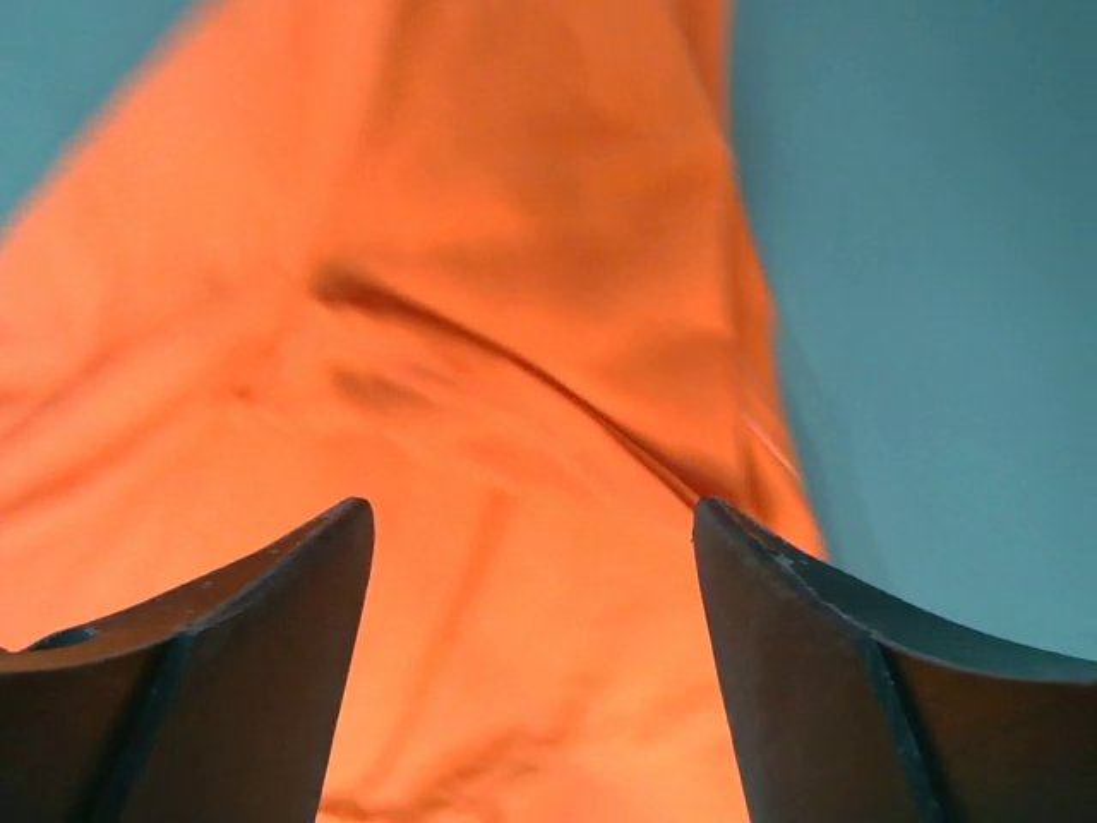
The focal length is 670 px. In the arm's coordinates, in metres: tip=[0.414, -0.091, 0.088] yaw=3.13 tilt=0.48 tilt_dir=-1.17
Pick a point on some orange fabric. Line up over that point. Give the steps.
Orange fabric: pixel (405, 256)
Spot straight below the gripper: (576, 398)
Gap right in the image: about -0.052 m
Gap up in the image: about 0.040 m
Image right, in the arm's axes = (cos(yaw), sin(yaw)) = (cos(3.13), sin(3.13)) = (-1.000, 0.012)
Image up, in the arm's axes = (-sin(yaw), cos(yaw)) = (-0.012, -1.000)
Move = gap right * image right + gap up * image up = -0.052 * (-1.000, 0.012) + 0.040 * (-0.012, -1.000) = (0.052, -0.041) m
New position = tip + move = (0.414, -0.091) + (0.052, -0.041) = (0.466, -0.132) m
Distance to move = sqrt(0.052^2 + (-0.041)^2) = 0.066 m
Lined up to begin with (within 0.02 m)? 0.066 >= 0.02, so no
